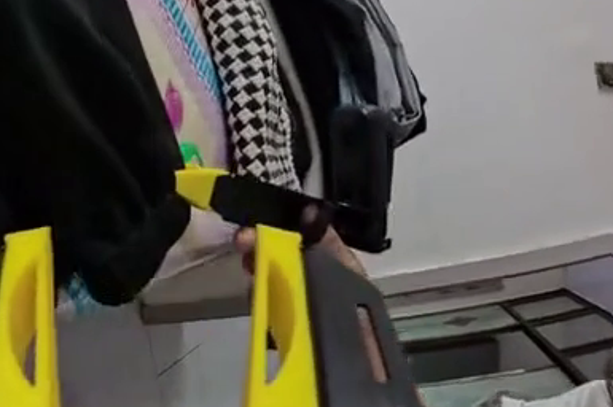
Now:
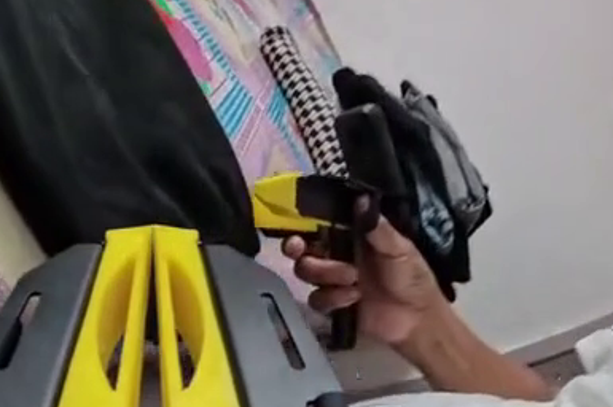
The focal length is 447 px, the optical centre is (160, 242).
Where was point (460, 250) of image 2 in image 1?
[384, 165]
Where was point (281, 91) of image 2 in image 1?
out of view
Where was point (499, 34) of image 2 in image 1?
out of view
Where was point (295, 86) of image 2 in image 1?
out of view
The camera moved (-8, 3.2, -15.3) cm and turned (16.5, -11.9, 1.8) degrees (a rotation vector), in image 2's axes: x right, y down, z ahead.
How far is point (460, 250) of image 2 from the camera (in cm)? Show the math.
In image 1: (384, 165)
Lens distortion: too large to triangulate
Estimated depth ~ 70.6 cm
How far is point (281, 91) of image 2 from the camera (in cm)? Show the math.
In image 1: out of view, so can't triangulate
Estimated depth ~ 64.9 cm
